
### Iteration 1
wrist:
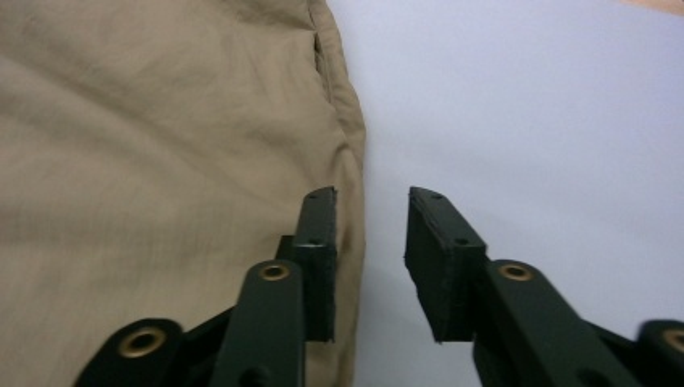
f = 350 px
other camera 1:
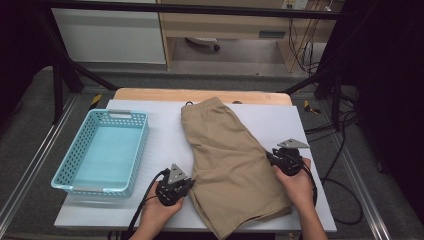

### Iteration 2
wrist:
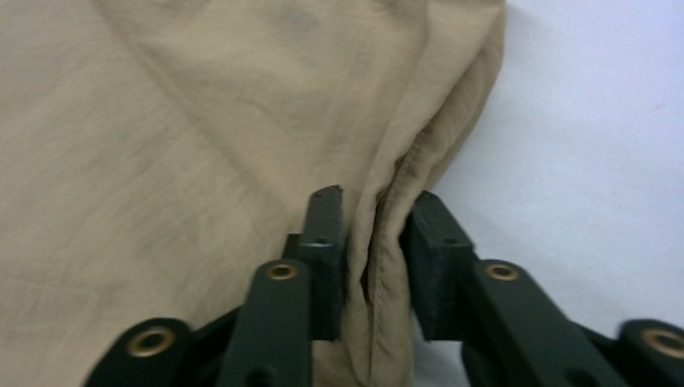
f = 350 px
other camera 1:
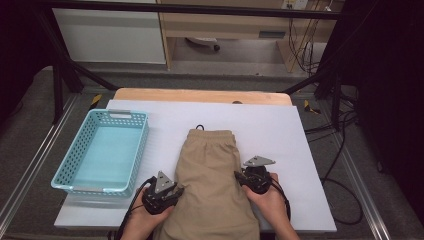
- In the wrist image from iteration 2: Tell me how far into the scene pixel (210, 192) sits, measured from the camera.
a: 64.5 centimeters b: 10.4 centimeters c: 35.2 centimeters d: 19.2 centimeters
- b: 10.4 centimeters
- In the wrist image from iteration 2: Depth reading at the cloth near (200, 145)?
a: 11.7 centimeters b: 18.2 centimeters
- a: 11.7 centimeters
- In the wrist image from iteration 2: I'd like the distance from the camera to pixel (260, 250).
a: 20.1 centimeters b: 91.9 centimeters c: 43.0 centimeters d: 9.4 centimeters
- d: 9.4 centimeters
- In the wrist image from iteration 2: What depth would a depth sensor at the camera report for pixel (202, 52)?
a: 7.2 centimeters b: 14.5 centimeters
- b: 14.5 centimeters
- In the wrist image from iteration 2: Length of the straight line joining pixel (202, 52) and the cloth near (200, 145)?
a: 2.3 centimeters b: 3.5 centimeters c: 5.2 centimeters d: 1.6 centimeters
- c: 5.2 centimeters
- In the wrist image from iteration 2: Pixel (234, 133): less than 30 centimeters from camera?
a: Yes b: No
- a: Yes
